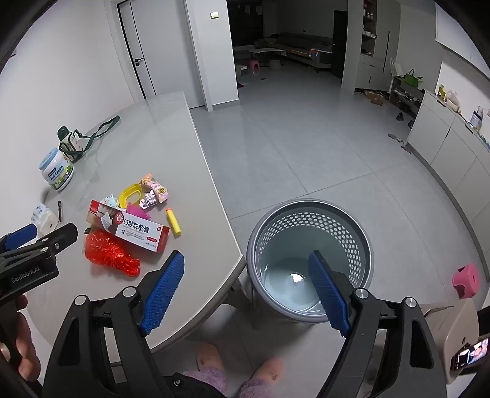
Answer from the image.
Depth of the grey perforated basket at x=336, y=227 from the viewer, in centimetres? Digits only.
41.2
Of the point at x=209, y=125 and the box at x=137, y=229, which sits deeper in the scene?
point at x=209, y=125
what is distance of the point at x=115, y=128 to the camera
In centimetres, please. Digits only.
73.9
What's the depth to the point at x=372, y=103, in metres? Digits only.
2.335
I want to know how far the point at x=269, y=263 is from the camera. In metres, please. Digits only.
0.544
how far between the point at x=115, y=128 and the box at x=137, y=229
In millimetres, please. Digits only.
789
